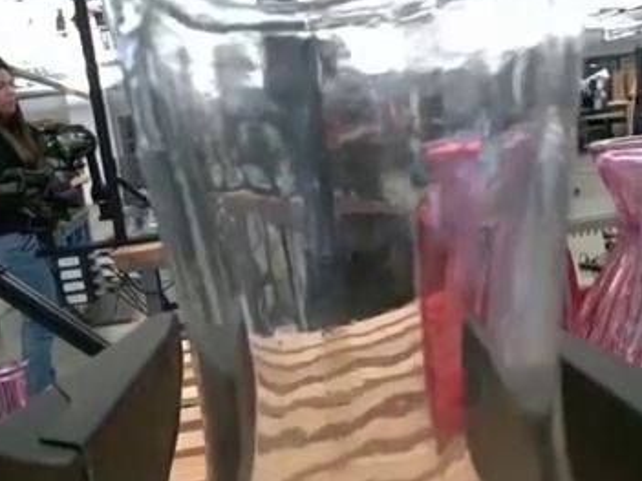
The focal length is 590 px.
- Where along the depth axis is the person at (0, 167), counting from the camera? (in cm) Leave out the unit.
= 232.6
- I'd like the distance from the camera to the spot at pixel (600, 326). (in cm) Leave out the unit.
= 16.2
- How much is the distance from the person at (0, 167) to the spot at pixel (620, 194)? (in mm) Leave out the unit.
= 2579
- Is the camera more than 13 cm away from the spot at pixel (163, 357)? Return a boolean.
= false
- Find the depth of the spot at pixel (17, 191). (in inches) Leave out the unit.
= 86.3
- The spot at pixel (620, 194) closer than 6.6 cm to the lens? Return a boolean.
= false
